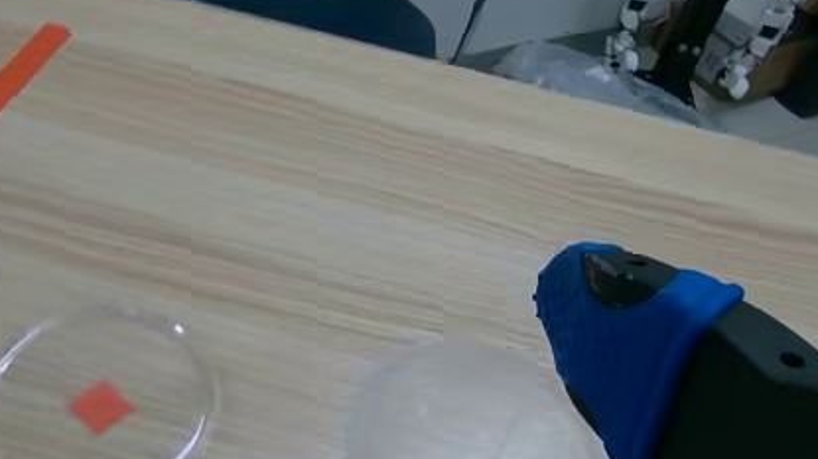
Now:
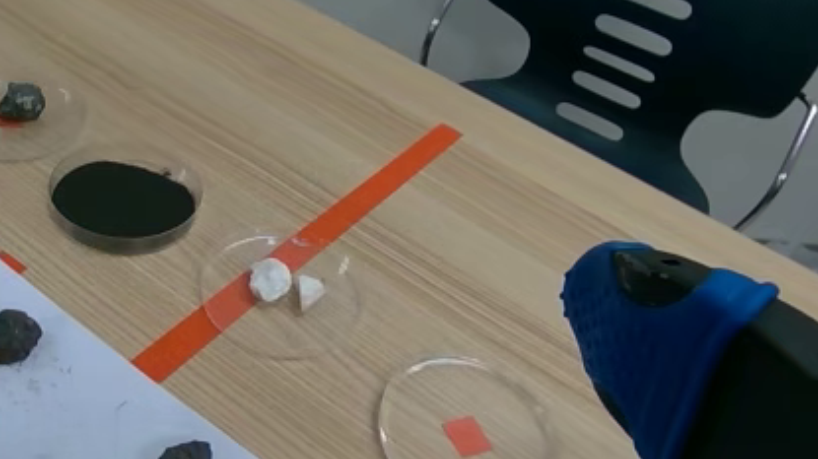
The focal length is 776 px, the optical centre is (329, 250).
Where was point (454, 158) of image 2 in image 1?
[63, 62]
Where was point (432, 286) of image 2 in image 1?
[44, 229]
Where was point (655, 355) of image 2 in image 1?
on the gripper
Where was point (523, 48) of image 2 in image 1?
out of view
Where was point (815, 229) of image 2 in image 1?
[553, 23]
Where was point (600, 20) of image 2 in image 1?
out of view
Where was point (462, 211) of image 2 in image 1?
[77, 124]
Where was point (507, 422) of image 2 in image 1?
[150, 369]
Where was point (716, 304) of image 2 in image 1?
on the gripper
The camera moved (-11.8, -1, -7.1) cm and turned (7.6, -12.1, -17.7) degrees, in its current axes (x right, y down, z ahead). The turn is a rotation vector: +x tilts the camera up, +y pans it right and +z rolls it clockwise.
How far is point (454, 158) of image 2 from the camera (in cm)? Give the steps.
Match in image 1: (63, 62)
Lens distortion: small
Without the rotation = (63, 62) rotated by (-7.6, 12.1, 17.7) degrees = (287, 130)
Parallax in x = 287 - 454 = -167 px
Pixels from centre = 287 - 329 = -42 px
Depth = (focal length * move right - pixels from centre * move ahead) / parallax = (776 * (-11.8) - (-42) * (-7.1)) / (-167) = (-9156.8 - 298.2) / (-167) = -9455 / (-167) = 56.6 cm
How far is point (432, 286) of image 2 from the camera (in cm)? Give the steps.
Match in image 1: (44, 229)
Lens distortion: small
Without the rotation = (44, 229) rotated by (-7.6, 12.1, 17.7) degrees = (220, 272)
Parallax in x = 220 - 432 = -212 px
Pixels from centre = 220 - 329 = -109 px
Depth = (focal length * move right - pixels from centre * move ahead) / parallax = (776 * (-11.8) - (-109) * (-7.1)) / (-212) = (-9156.8 - 773.9) / (-212) = -9930.7 / (-212) = 46.8 cm
